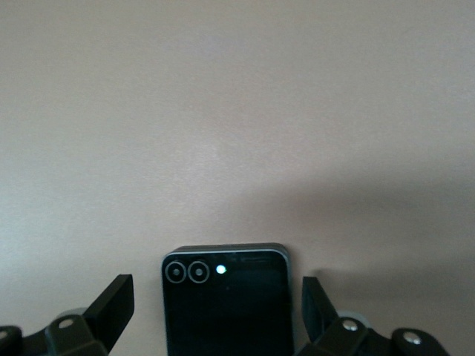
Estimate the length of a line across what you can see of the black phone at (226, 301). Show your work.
True span ~ 7.1 cm
Edges: (164, 303), (290, 299)
Apparent span = sqrt((290 - 164)**2 + (303 - 299)**2) = 126 px
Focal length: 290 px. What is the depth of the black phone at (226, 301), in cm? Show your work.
Depth = focal length * true span / apparent span = 290 * 7.1 / 126 = 16.3 cm
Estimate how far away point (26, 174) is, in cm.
19.8
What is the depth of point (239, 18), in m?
0.17
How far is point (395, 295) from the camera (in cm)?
15.2
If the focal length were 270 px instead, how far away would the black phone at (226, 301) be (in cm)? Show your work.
Depth = focal length * true span / apparent span = 270 * 7.1 / 126 = 15.2 cm
